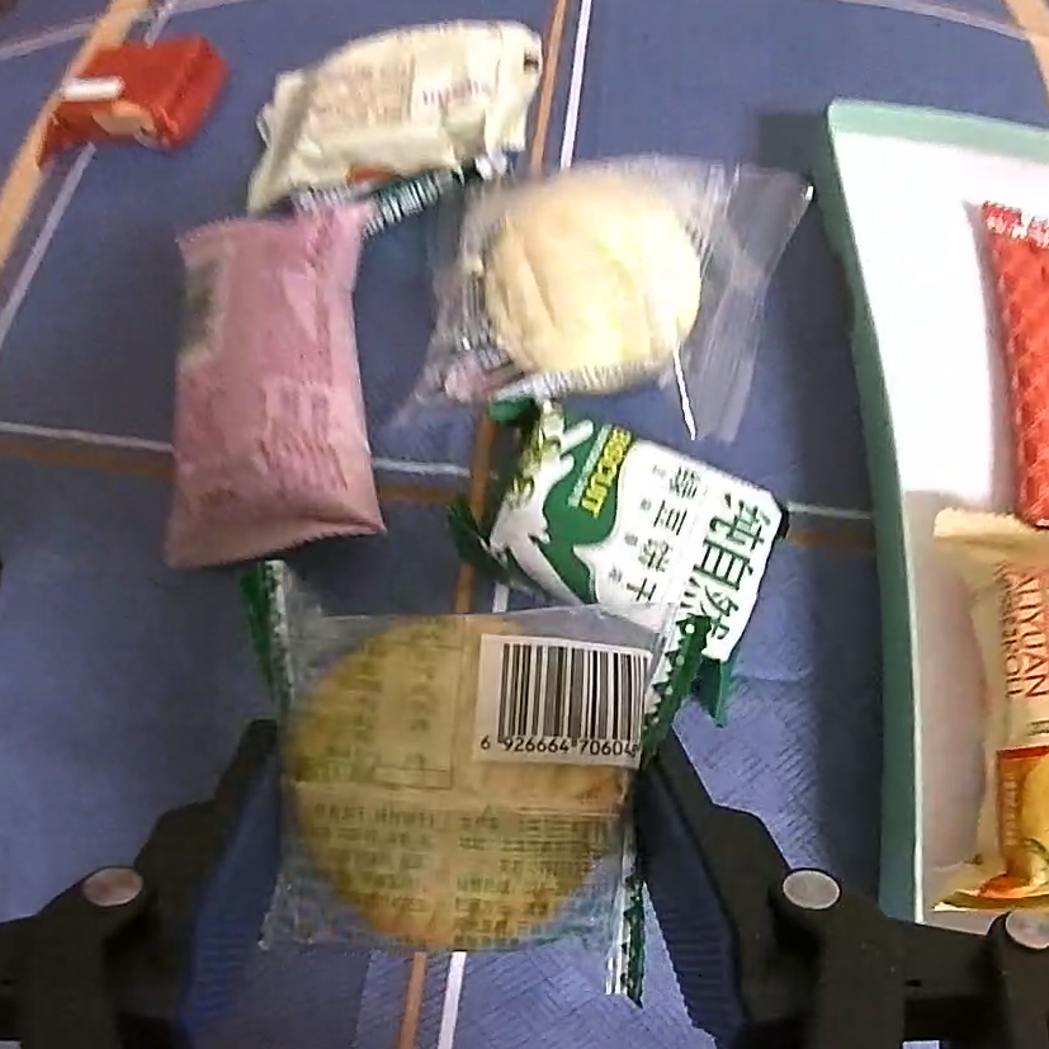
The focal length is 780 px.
A card covers exactly one half of the image, right or left. Which half must it be if the part of the tray at (x=934, y=409) is hidden? Format: JSON
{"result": "right"}
Say someone nudges the tray at (x=934, y=409) straight toward the middle of the picture. Would it slide left or right? Format: JSON
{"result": "left"}
